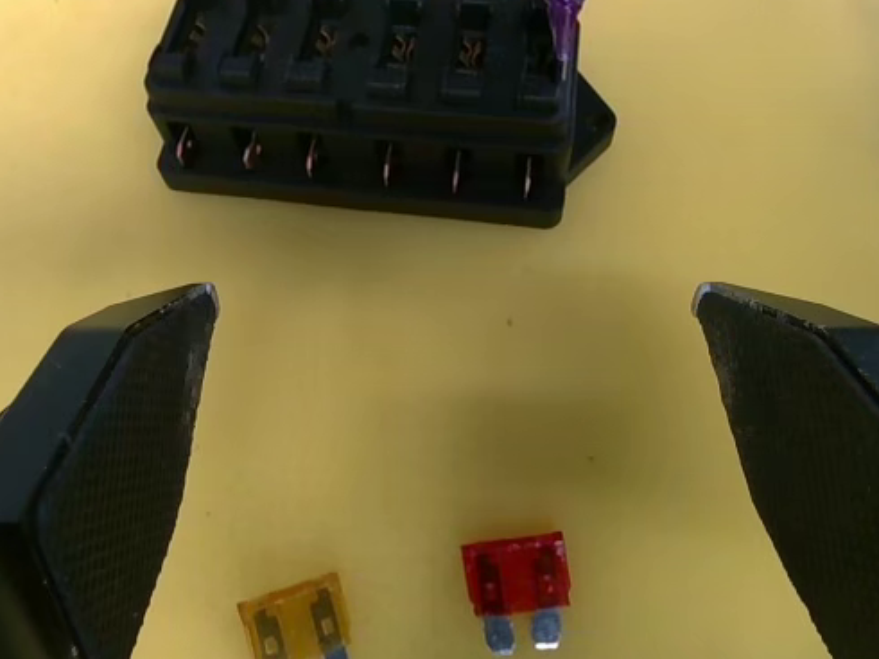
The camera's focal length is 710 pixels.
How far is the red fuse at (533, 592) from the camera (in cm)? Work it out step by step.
True size ~ 1.7 cm
Edge pixels: (471, 601), (569, 588)
Size in pixels = sqrt((569 - 471)**2 + (601 - 588)**2) = 99 px
Depth = focal length * true size / size in pixels = 710 * 1.7 / 99 = 12.2 cm
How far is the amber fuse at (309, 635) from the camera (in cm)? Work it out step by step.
True size ~ 1.7 cm
Edge pixels: (253, 649), (347, 626)
Size in pixels = sqrt((347 - 253)**2 + (649 - 626)**2) = 97 px
Depth = focal length * true size / size in pixels = 710 * 1.7 / 97 = 12.4 cm
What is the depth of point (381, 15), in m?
0.152
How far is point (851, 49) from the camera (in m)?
0.176
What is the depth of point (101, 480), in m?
0.066
